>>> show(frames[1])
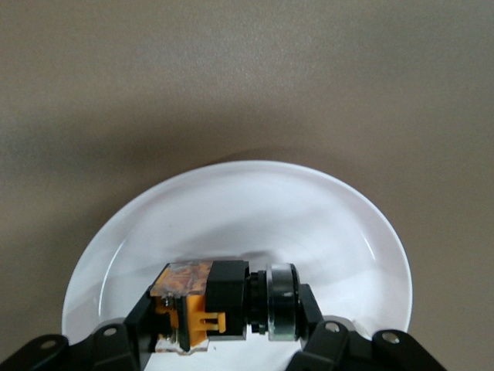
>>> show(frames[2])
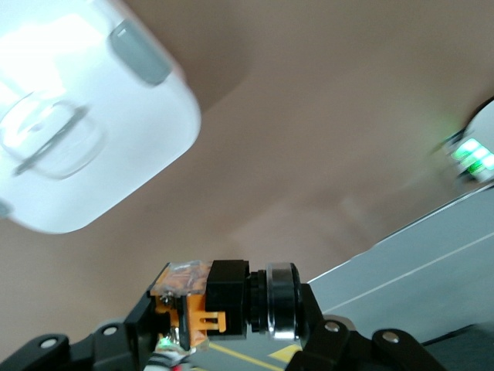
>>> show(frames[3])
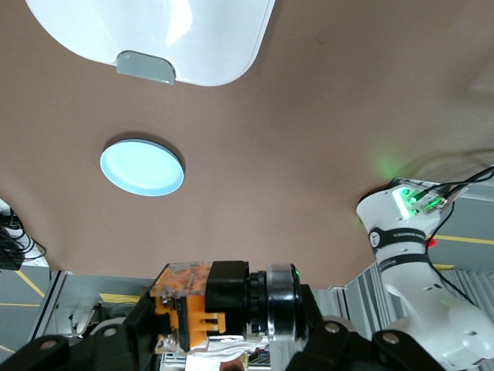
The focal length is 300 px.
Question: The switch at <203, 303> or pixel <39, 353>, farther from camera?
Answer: The switch at <203, 303>.

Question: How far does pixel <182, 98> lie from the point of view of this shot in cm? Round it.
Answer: 56 cm.

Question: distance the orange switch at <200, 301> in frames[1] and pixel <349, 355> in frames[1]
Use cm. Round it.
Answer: 6 cm.

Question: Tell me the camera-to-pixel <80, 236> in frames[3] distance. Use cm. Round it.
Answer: 95 cm.

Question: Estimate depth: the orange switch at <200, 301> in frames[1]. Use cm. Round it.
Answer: 13 cm.

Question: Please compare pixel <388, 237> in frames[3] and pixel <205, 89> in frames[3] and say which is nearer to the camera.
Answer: Pixel <205, 89> in frames[3].

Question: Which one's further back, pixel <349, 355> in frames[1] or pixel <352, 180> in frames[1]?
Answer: Pixel <352, 180> in frames[1].

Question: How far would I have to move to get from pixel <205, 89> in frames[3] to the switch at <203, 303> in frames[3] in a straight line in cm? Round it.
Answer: 48 cm.

